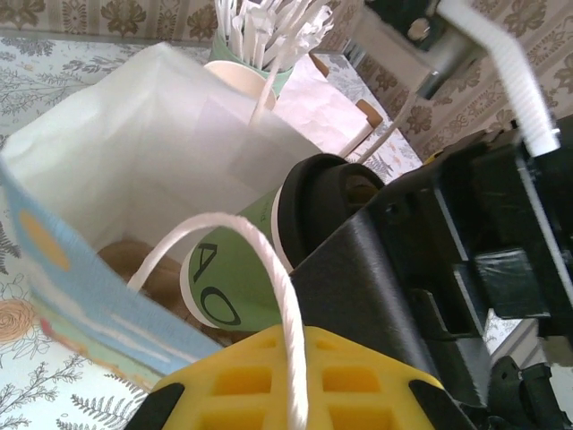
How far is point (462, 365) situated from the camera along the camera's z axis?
88mm

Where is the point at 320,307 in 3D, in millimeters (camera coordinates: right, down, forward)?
(9, 26, 100)

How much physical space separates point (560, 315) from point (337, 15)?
86.0 centimetres

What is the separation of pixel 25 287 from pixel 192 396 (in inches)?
14.44

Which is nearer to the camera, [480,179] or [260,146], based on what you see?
[480,179]

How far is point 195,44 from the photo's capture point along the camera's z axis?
2.125ft

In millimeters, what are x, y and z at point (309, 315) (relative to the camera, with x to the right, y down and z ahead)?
(6, 30, 104)

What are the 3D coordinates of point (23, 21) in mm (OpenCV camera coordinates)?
(-383, -279, 498)

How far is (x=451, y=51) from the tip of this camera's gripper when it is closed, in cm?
9.6

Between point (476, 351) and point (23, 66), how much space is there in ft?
1.930

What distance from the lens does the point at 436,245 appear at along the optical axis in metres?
0.083

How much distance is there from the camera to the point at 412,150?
2.567 feet

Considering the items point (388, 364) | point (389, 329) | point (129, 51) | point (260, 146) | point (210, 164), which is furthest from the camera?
point (129, 51)

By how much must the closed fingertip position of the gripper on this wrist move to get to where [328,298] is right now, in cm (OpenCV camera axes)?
(0.9, -1.1, 0.4)

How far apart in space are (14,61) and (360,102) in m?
0.557

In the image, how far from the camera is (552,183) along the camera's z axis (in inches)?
3.75

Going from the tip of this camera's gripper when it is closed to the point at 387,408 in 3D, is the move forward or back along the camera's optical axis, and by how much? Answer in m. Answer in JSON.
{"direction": "back", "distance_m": 0.036}

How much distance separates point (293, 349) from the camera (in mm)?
73

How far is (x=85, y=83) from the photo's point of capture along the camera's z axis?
0.486 m

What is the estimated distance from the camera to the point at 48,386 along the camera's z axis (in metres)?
0.306

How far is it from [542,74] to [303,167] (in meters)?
0.692

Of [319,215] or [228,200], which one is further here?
[228,200]

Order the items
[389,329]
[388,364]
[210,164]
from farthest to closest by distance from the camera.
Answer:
[210,164]
[389,329]
[388,364]

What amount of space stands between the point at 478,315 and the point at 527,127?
0.054 meters

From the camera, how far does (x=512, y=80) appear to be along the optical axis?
0.309 ft

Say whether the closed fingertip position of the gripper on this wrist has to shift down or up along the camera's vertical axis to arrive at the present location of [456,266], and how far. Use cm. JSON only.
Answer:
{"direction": "up", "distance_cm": 2.2}

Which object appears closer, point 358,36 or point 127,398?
point 358,36
